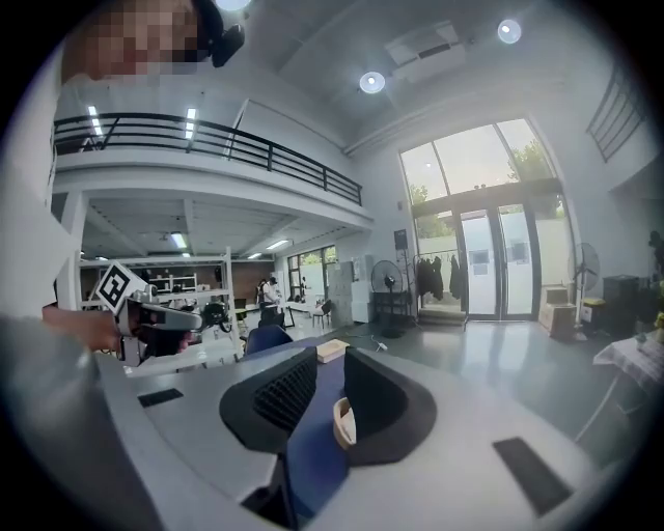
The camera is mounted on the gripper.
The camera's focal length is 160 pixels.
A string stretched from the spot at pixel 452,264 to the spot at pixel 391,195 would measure three hundred nine centimetres.
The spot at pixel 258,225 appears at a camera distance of five hundred fourteen centimetres.
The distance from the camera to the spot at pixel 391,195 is five hundred seven centimetres.
